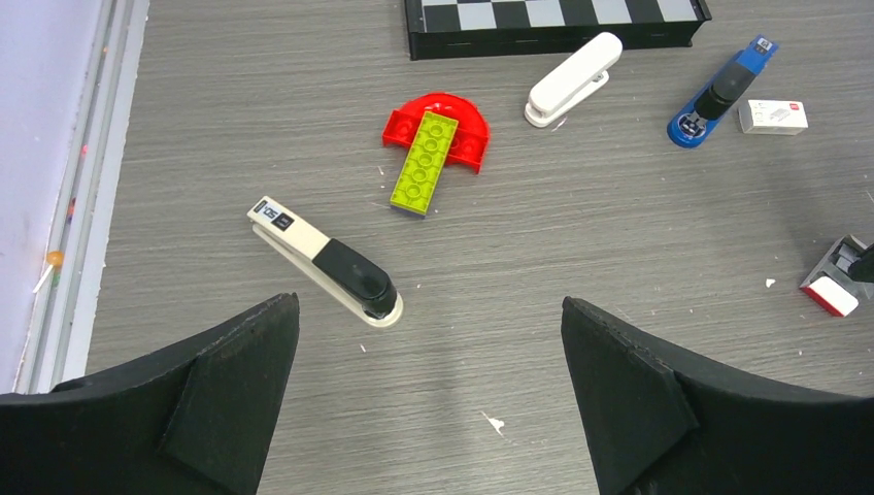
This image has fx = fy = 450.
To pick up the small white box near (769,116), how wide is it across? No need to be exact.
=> I'd put it at 3 centimetres.
